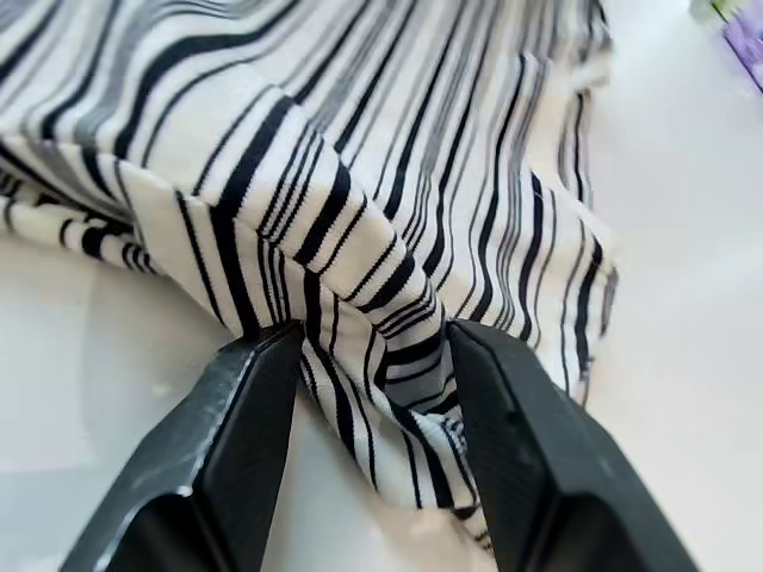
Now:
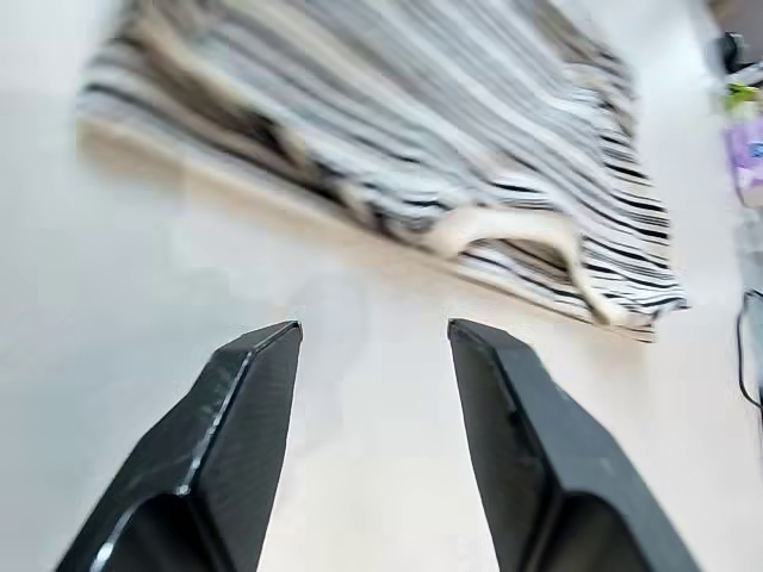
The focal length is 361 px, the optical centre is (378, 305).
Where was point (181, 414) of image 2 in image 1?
on the gripper
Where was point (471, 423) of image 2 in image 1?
on the gripper
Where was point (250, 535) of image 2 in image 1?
on the gripper
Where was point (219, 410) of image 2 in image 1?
on the gripper
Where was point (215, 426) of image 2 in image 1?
on the gripper
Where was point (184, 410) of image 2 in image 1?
on the gripper
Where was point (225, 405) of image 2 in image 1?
on the gripper
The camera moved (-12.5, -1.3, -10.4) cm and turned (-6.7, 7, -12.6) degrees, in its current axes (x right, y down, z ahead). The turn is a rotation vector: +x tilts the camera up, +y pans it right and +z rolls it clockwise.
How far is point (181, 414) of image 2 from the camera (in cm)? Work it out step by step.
Same point in image 1: it moves with the camera, so can't triangulate
Estimated depth ≈ 6.0 cm
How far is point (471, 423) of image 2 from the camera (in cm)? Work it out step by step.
Same point in image 1: it moves with the camera, so can't triangulate
Estimated depth ≈ 8.2 cm
